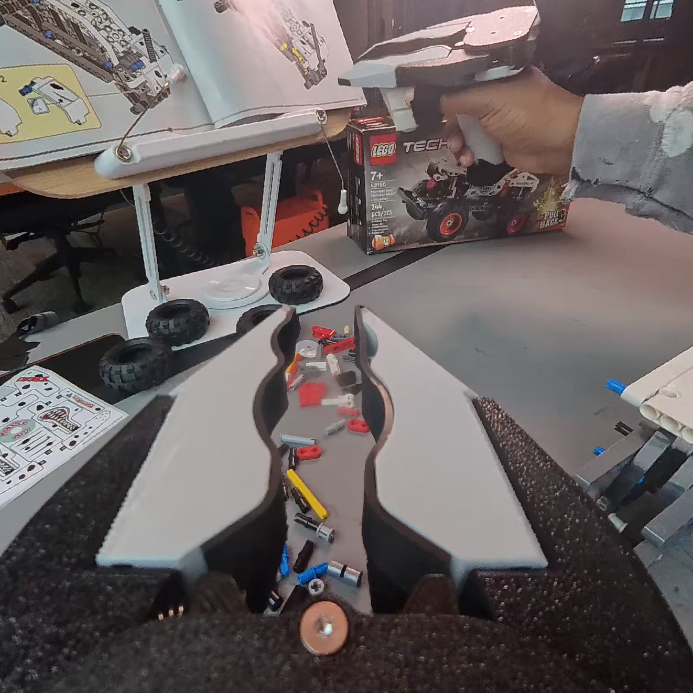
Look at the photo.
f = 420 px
am i right that the open instruction booklet at (46, 45) is further from camera than the spot at (30, 254) No
Of the sticker sheet at (8, 437) and the spot at (280, 18), which lies nearer to the camera? sticker sheet at (8, 437)
the spot at (603, 643) vs the black Lego set box at (400, 192), which is further away black Lego set box at (400, 192)
Which one's further back, the spot at (45, 546) or the spot at (253, 4)? spot at (253, 4)
Need depth of the spot at (371, 261) from the camera. [mm] Leave out the unit. 525
Estimate the camera's range to the spot at (452, 308). [mm] Leave out the unit. 418
